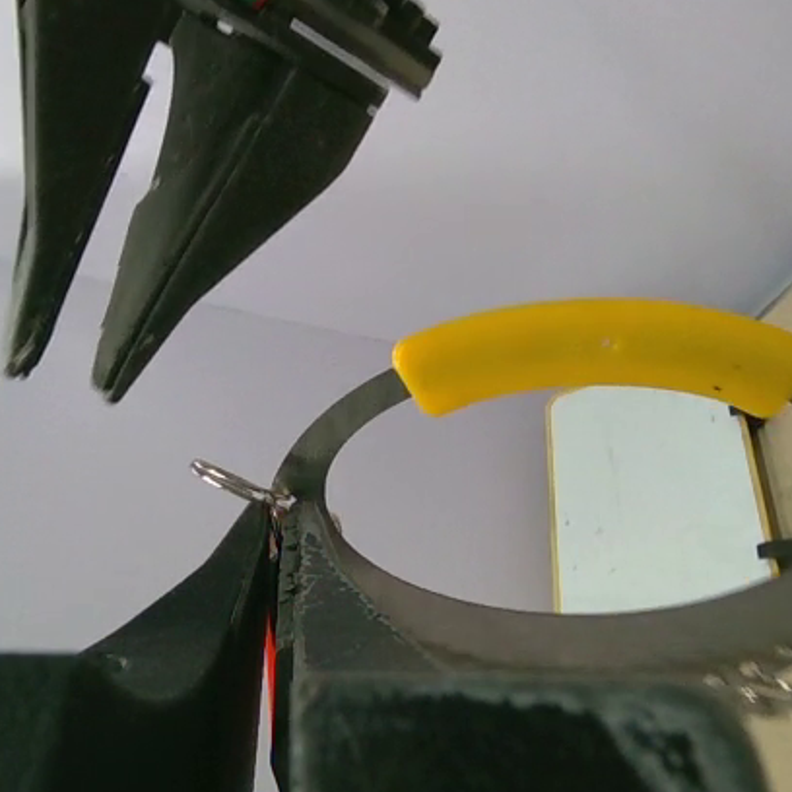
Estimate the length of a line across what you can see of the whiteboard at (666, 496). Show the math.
Real size ≈ 20.8 cm
Opposite edges: (552, 501), (760, 493)
Apparent size = √((760 - 552)² + (501 - 493)²) = 208 px
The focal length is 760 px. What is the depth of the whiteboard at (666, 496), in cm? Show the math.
Distance = focal length × real size / apparent size = 760 × 20.8 / 208 = 76.0 cm
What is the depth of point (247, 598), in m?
0.095
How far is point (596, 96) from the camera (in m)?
0.655
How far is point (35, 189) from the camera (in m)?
0.132
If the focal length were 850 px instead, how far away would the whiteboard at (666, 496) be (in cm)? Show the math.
Distance = focal length × real size / apparent size = 850 × 20.8 / 208 = 85.0 cm
